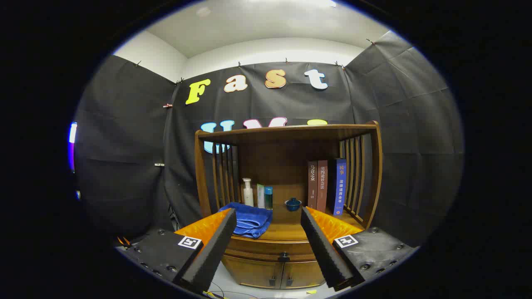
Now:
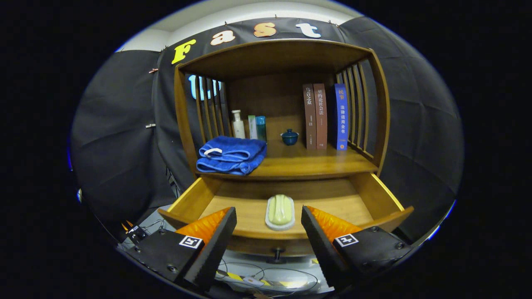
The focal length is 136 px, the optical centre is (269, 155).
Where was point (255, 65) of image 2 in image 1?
[268, 139]
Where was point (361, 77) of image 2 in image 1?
[361, 149]
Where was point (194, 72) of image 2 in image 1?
[211, 140]
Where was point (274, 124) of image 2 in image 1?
[279, 190]
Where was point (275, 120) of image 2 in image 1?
[281, 187]
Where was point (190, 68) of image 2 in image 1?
[208, 137]
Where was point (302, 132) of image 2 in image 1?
[304, 200]
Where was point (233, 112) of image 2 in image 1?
[244, 180]
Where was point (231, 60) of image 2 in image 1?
[247, 137]
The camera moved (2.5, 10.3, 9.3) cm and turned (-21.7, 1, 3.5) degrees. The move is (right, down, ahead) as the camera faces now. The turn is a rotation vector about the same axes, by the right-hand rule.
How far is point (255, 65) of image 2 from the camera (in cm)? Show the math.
Same point in image 1: (268, 139)
Lens distortion: too large to triangulate
Estimated depth ≈ 38.5 cm
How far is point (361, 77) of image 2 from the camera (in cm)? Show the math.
Same point in image 1: (361, 149)
Lens distortion: too large to triangulate
Estimated depth ≈ 28.8 cm
